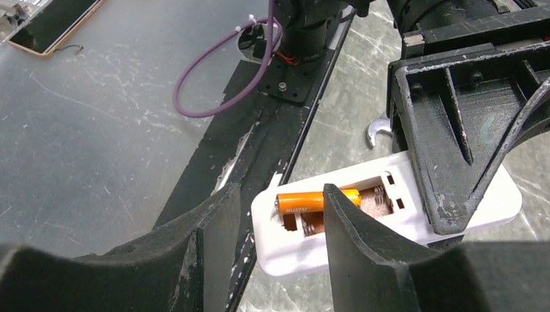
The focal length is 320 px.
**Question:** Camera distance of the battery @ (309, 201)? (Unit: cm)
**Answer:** 15.9 centimeters.

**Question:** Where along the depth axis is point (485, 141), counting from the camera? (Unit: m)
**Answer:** 0.146 meters.

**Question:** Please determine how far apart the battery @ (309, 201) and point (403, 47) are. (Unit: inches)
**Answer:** 3.7 inches.

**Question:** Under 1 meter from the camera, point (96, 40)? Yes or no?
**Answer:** Yes.

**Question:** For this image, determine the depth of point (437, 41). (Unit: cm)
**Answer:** 16.1 centimeters.

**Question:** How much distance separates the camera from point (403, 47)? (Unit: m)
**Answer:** 0.164 meters.

